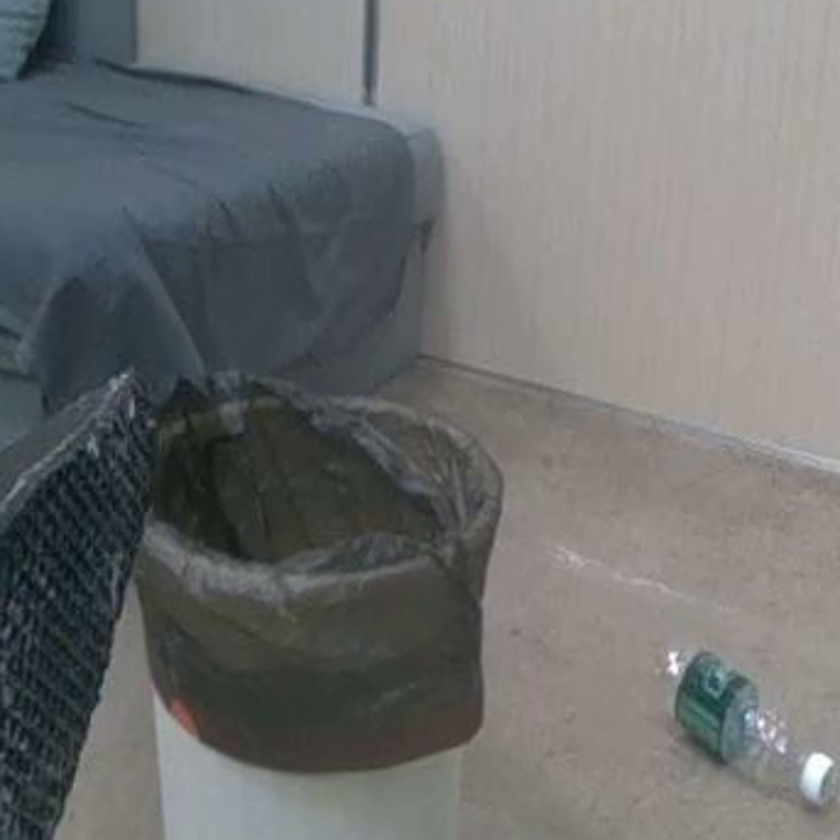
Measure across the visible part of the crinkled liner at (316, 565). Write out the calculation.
Actual span: about 24.6 cm
Edge pixels: (297, 769), (332, 401)
Span in the image = sqrt((332 - 297)^2 + (769 - 401)^2) = 370 px
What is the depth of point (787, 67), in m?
1.59
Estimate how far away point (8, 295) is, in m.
1.11
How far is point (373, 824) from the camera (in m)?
0.74
